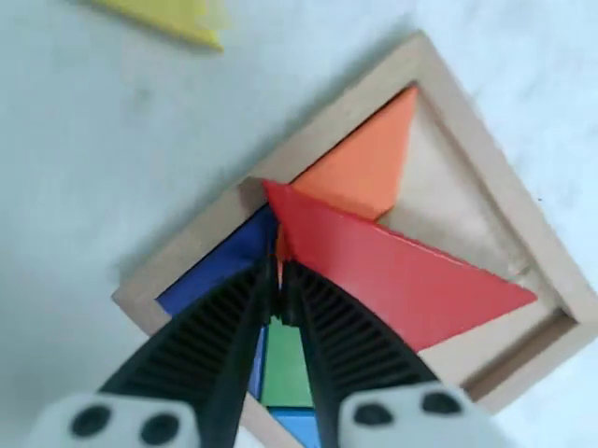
Report the point-to-point distance between the large red triangle at pixel (392, 271) and the square wooden tray at pixel (494, 183).
=> approx. 46 mm
Could you tell me how far apart the orange triangle at pixel (368, 162) and the point at (463, 330) really are?
=> approx. 73 mm
Tell me the distance from the camera to the orange triangle at pixel (368, 162).
=> approx. 143 mm
I want to know how far the point at (210, 245) is from the camera.
=> approx. 146 mm
I'm wondering how far the point at (522, 234) is from the point at (112, 64).
=> approx. 151 mm
What is the distance between the camera and the large red triangle at pixel (392, 271)?
=> approx. 149 mm
